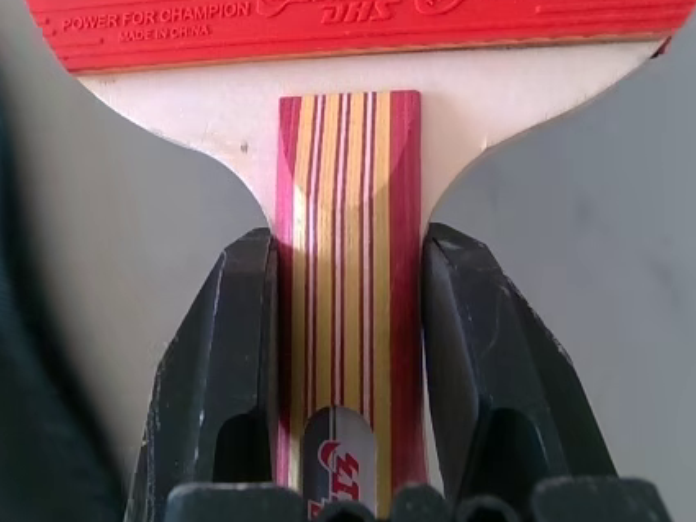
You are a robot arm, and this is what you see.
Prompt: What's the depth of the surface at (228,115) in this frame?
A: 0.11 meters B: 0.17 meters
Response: A

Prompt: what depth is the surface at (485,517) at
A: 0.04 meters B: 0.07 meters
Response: B

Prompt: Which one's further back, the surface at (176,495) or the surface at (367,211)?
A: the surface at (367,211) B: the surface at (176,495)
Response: A

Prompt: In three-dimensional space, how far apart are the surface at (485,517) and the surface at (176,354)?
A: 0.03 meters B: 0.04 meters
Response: B

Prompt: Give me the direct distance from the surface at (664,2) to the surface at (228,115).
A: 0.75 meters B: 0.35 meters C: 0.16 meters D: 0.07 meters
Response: D

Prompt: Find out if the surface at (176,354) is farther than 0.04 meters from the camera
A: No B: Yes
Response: B

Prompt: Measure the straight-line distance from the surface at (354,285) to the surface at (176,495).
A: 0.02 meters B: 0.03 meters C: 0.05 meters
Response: C

